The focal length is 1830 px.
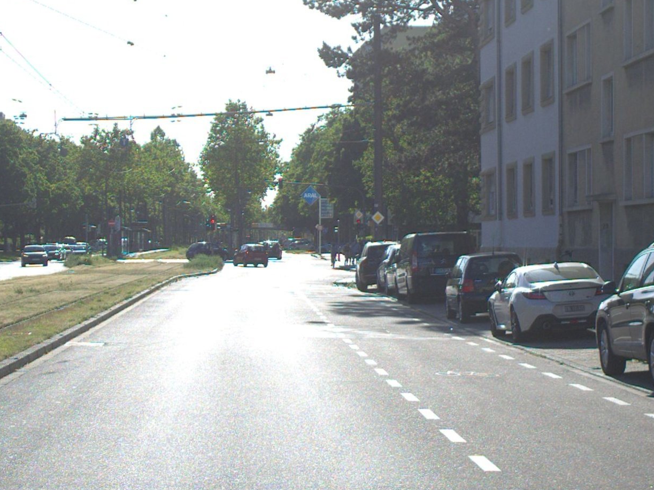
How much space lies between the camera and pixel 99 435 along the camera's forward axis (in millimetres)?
15789

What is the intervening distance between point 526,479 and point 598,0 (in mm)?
35823

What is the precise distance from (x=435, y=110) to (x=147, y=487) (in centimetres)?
6622

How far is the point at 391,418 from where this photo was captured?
1784 centimetres

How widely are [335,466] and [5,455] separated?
2599 mm

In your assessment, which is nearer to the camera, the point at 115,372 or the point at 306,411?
the point at 306,411

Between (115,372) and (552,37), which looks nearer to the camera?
(115,372)

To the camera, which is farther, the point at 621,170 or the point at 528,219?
the point at 528,219

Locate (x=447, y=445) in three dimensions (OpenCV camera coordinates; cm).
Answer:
(101, 167, 1534)

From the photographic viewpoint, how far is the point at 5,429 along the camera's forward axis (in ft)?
53.5

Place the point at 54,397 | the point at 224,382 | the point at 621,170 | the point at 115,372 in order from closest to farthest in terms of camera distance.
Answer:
the point at 54,397 < the point at 224,382 < the point at 115,372 < the point at 621,170

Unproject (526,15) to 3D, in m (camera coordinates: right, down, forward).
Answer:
(6.55, -7.46, 60.34)

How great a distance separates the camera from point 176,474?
13.2 m

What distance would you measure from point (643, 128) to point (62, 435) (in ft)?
92.7

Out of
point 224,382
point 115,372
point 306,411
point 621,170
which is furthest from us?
point 621,170

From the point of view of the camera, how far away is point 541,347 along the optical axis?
3134 cm

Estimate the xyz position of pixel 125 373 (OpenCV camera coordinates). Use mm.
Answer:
(-2600, 1654, 23605)

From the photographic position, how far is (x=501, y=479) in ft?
43.1

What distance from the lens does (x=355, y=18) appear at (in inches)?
3116

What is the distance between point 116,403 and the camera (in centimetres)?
1914

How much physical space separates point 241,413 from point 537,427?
2896mm

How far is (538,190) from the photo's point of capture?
57476 millimetres

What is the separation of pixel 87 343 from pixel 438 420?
43.4 ft
